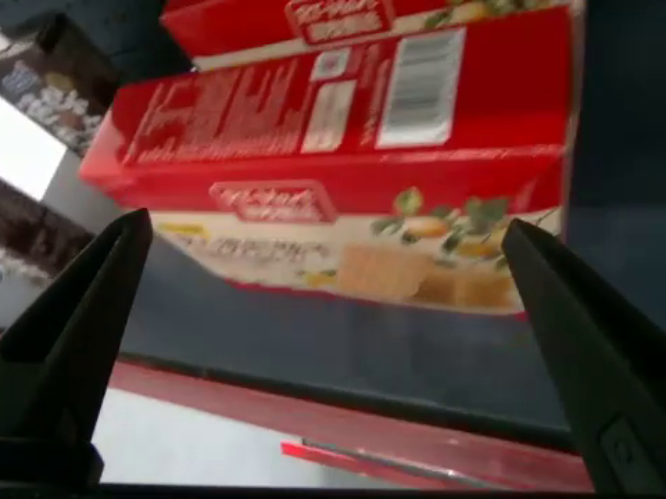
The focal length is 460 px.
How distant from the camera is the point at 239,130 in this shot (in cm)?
17.5

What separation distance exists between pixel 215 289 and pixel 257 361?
0.229 feet

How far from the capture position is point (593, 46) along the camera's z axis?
30.8 centimetres

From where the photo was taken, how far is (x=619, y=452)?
86 mm

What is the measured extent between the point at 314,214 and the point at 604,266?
0.165 meters

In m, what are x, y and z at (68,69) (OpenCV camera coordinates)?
(-0.198, -0.135, 0.325)

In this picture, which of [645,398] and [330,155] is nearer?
[645,398]

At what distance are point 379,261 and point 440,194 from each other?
2.60 inches

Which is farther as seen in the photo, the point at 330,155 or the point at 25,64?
the point at 25,64

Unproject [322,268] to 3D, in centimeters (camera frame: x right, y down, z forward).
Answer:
(-0.5, 1.0, 23.8)

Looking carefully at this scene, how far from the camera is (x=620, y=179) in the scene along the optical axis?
0.267 m

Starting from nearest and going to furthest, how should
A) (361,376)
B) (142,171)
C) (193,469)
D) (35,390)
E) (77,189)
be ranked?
1. (35,390)
2. (142,171)
3. (361,376)
4. (77,189)
5. (193,469)

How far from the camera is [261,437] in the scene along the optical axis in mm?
1236

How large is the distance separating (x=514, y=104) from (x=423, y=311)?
0.509 feet

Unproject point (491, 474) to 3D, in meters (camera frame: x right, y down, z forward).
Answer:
(0.082, 0.117, 0.241)

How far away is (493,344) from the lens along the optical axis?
9.83 inches

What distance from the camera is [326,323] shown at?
290mm

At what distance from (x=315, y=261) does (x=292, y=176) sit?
74 millimetres

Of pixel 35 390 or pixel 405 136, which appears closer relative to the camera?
pixel 35 390

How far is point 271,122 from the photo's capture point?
0.170m

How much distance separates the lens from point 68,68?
0.325m

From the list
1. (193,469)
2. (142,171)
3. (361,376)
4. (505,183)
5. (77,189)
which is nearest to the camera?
(505,183)

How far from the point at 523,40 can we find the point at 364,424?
0.208m
